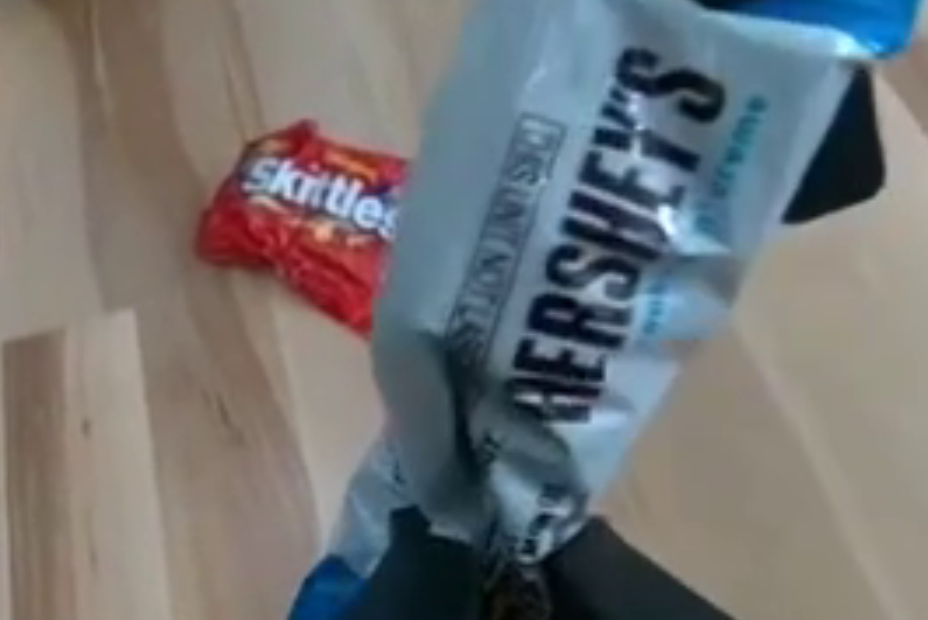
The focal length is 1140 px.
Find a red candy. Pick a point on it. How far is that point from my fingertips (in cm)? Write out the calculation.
Where the fingertips would meet: at (531, 562), depth ≈ 10.9 cm
Red candy: at (302, 215), depth ≈ 36.4 cm
Forward = object depth - fingertip depth = 36.4 - 10.9 = 25.5 cm
Right of the fingertips ≈ -4.8 cm
Down from the fingertips ≈ -6.8 cm
Distance = √(forward² + right² + down²) = √(25.5² + (-4.8)² + (-6.8)²) = 26.8 cm
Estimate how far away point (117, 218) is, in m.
0.391
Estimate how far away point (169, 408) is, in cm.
34.4
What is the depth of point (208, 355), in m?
0.354
